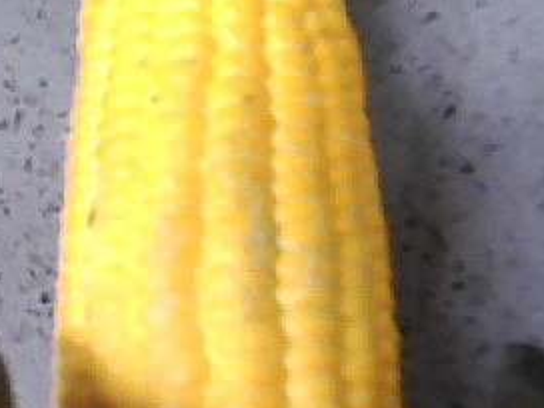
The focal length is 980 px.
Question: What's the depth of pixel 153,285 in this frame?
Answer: 12.3 centimeters

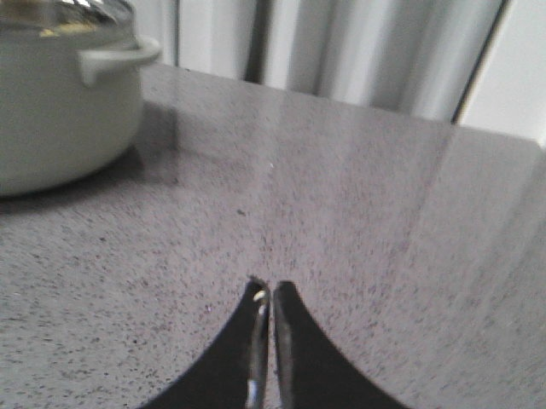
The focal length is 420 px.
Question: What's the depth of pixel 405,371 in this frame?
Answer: 25.2 centimeters

